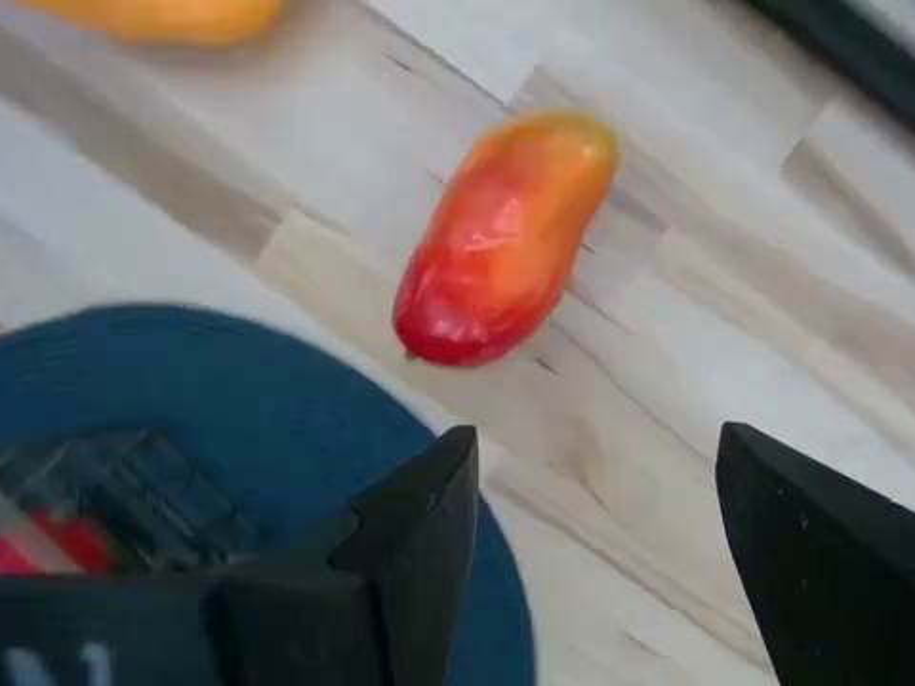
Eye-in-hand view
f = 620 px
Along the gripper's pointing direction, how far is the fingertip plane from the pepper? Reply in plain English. The pepper lies ahead of the gripper tips, along the gripper axis, by 5.5 inches.
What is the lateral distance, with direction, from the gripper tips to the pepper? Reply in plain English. Compared with the fingertips, the pepper sits off to the side by 1.1 inches left.
